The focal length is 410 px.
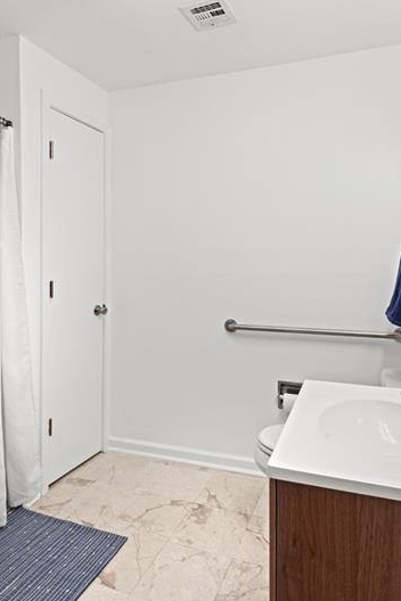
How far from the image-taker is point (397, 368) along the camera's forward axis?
2.08 meters

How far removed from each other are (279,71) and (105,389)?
7.30 feet

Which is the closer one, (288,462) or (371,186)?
(288,462)

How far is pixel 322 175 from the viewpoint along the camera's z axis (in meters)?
2.20

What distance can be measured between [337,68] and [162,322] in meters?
1.75

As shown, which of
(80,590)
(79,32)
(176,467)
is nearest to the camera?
(80,590)

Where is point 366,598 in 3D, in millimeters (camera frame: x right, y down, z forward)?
(333, 595, 828)

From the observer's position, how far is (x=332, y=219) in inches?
86.4

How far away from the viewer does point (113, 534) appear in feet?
6.36

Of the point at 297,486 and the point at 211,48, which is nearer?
the point at 297,486

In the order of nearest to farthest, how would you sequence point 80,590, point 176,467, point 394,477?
point 394,477, point 80,590, point 176,467

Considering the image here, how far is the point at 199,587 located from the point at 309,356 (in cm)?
121

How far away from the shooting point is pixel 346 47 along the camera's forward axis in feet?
6.73

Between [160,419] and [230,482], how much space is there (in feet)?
1.94

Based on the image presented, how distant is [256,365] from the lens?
94.8 inches

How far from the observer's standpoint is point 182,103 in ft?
8.13

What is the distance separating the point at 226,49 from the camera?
2.11 m

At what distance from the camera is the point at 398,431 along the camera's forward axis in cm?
123

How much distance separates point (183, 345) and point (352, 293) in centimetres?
105

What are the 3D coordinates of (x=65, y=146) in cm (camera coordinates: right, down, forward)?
(-76, -88, 235)

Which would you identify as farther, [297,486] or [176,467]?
[176,467]

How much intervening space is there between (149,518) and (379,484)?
156 centimetres

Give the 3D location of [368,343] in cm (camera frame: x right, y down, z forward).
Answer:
(89, 23, 215)
